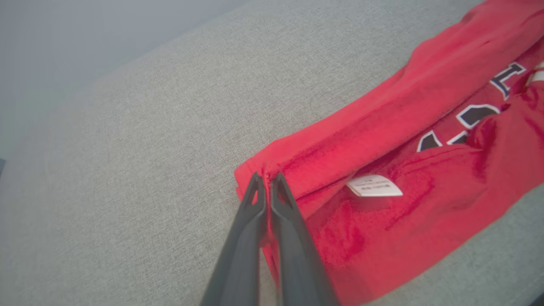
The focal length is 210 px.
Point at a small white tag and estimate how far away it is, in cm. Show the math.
Position in the image: (374, 186)
Edges: (347, 185), (396, 185)
Span in pixels = 396 - 347 = 49 px
True span ≈ 2.9 cm
Depth = focal length × true span / span in pixels = 210 × 2.9 / 49 = 12.4 cm
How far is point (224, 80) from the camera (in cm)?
23.2
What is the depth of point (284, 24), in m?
0.26
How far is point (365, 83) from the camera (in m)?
0.20
